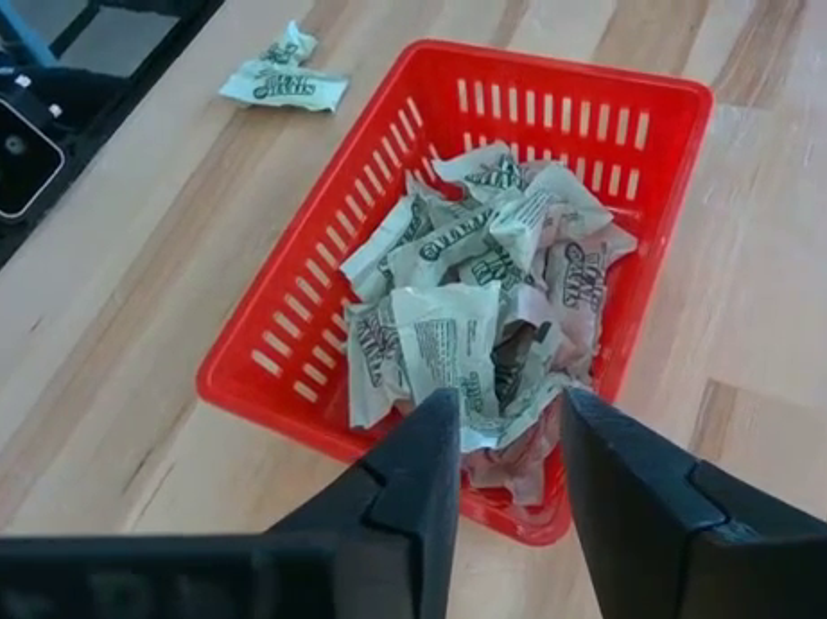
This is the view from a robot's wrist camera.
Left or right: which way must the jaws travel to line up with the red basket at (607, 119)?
I'd say right.
